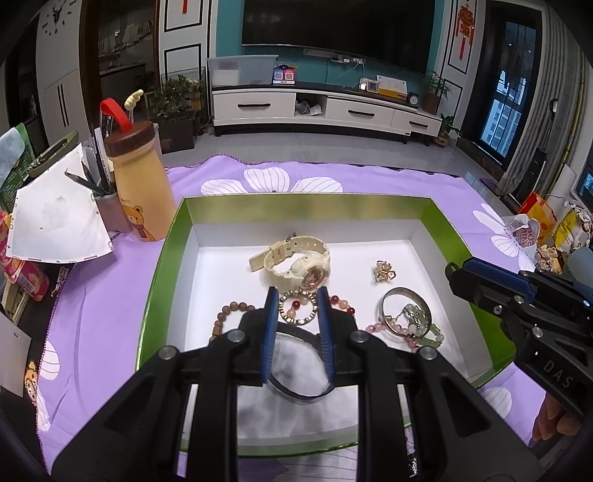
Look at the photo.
[request] Estimate the true distance between the small gold charm near [384, 273] and the black watch near [297, 362]. Tell me briefly.
[reply] Somewhere around 12.8 centimeters.
[request] closer one? the black watch near [297, 362] / the small gold charm near [384, 273]
Tell me briefly.
[reply] The black watch, by the look of it.
[request] please estimate depth for the purple flowered cloth near [111, 289]
Tell me briefly.
[reply] The depth is 19.0 centimeters.
[request] Tell me the distance from the viewpoint to the shallow box near [169, 260]. Tell me briefly.
[reply] 16.0 centimeters, roughly.
[request] Which one is closer to the lens, the surface at [308, 133] or the cream watch near [297, 261], in this image? Tell me briefly.
[reply] The cream watch near [297, 261] is closer.
[request] Let me know the depth of the yellow bottle near [139, 185]. Tell me briefly.
[reply] 20.1 centimeters or so.
[request] Does the surface at [440, 82] lie farther from the camera than the surface at [289, 332]? Reply YES or NO.
[reply] YES
[request] What distance separates the surface at [440, 231] from the camera? Tell me briefly.
[reply] Looks like 22.1 centimeters.
